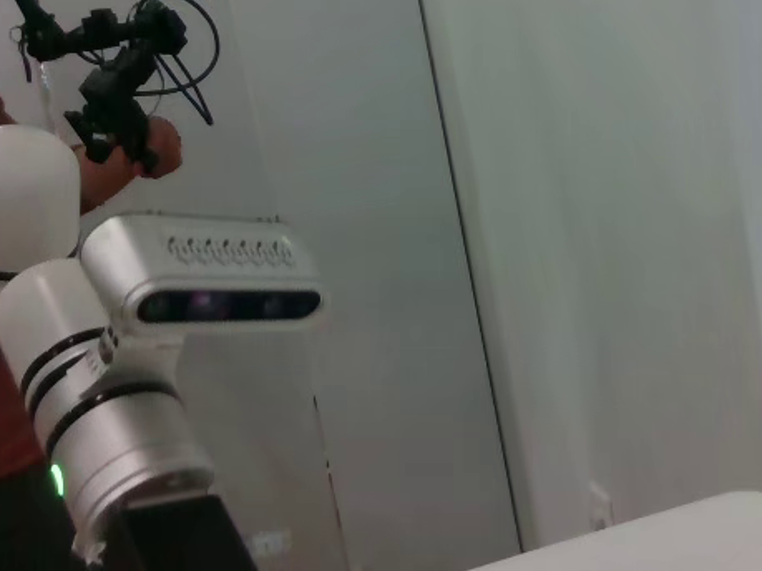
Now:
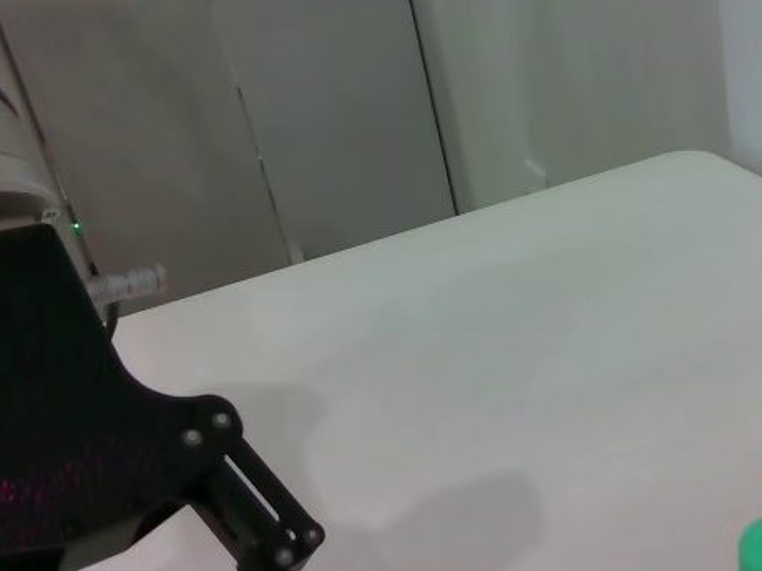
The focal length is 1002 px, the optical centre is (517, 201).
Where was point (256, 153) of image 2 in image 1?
[326, 467]
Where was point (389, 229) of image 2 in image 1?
[450, 550]
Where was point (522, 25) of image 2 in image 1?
[586, 350]
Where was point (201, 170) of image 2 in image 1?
[273, 483]
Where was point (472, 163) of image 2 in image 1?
[536, 482]
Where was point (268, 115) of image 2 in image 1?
[341, 429]
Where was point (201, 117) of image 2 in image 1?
[278, 430]
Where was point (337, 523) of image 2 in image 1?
out of view
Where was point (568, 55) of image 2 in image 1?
[630, 380]
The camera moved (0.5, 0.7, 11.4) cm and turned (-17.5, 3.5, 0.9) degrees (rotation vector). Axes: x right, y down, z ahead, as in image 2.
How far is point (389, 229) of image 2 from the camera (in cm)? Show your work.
In image 1: (450, 550)
Lens distortion: small
Corrected for the turn = (450, 550) rotated by (17.5, -3.5, -0.9) degrees = (396, 233)
Shift in x = 396 - 389 = 7 px, too small to triangulate
Depth ≈ 243.9 cm
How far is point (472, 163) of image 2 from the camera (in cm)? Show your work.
In image 1: (536, 482)
Lens distortion: small
Corrected for the turn = (536, 482) rotated by (17.5, -3.5, -0.9) degrees = (477, 169)
Shift in y = 169 - 163 = 6 px, too small to triangulate
Depth ≈ 216.6 cm
